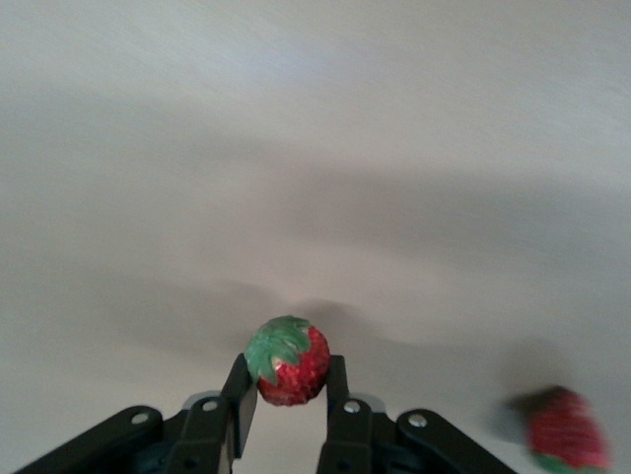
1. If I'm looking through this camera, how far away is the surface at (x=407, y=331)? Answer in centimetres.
18.0
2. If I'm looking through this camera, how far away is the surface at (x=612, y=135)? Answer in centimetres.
14.8
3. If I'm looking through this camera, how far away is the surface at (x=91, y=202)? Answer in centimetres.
17.4
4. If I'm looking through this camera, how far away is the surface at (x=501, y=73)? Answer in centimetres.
14.5
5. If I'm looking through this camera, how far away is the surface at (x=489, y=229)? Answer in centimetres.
16.3
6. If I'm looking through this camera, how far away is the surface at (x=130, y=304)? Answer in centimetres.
18.8
